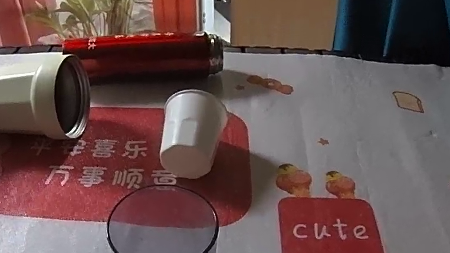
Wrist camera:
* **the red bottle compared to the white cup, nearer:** The white cup
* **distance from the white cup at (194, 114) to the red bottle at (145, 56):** 6.0 in
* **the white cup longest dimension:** 3.3 in
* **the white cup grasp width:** 2.1 in
